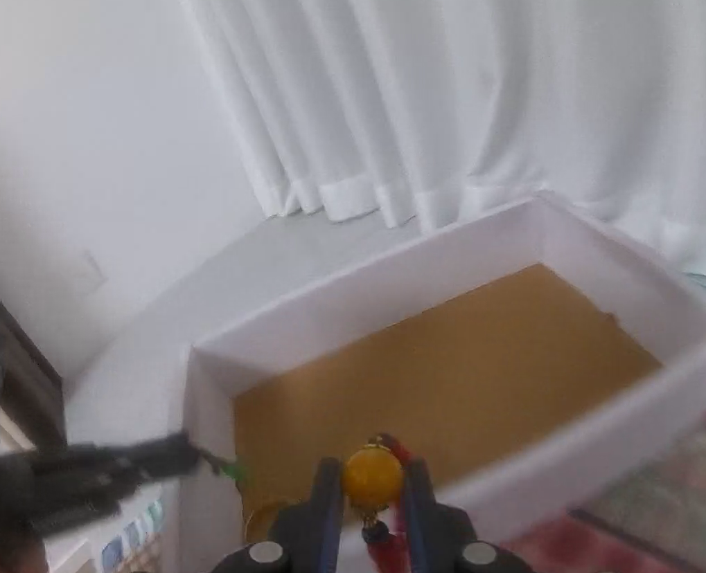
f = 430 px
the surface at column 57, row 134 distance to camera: 70.3 centimeters
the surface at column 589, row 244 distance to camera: 40.8 centimeters
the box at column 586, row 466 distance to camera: 23.6 centimeters
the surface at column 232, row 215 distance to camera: 101.3 centimeters
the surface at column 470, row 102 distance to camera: 52.5 centimeters
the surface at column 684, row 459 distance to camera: 25.4 centimeters
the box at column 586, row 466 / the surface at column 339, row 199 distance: 70.6 centimeters
